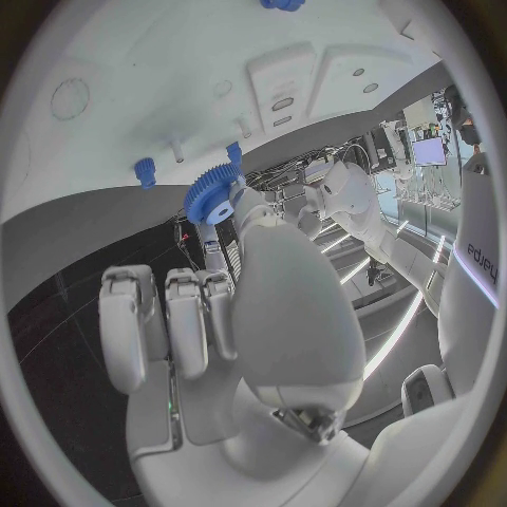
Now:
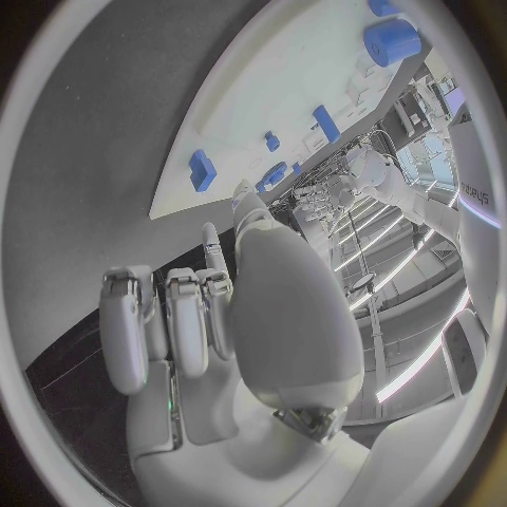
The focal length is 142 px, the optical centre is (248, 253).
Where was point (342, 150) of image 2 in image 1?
[305, 158]
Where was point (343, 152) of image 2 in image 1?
[306, 161]
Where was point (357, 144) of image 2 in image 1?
[324, 157]
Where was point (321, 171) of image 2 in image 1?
[275, 177]
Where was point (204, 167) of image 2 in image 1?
moved
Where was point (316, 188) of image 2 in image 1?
[264, 196]
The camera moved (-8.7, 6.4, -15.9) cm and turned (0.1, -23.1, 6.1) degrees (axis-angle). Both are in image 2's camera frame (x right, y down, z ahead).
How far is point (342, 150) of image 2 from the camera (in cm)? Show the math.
In image 1: (305, 158)
Lens distortion: too large to triangulate
Depth by eye ~ 52.3 cm
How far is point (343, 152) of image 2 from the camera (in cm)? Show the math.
In image 1: (306, 161)
Lens distortion: too large to triangulate
Depth by eye ~ 53.3 cm
